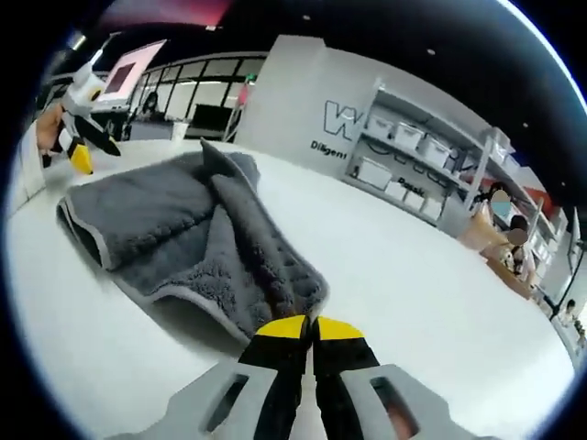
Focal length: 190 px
Under 3 metres from the camera, point (375, 181)?
yes
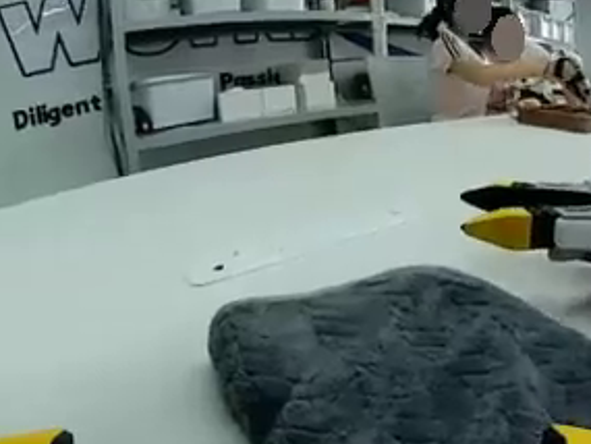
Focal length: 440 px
Under 0.08 metres from the camera, the grey towel at (502, 409)?
no
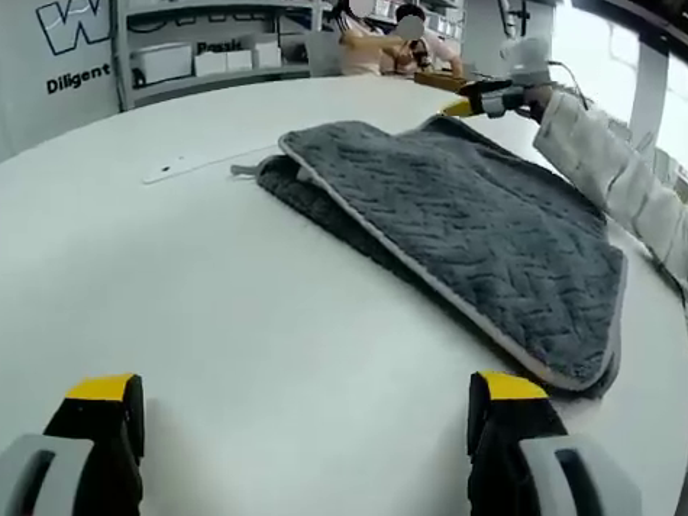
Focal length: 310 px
Under 0.12 metres from the camera, point (49, 192)?
no
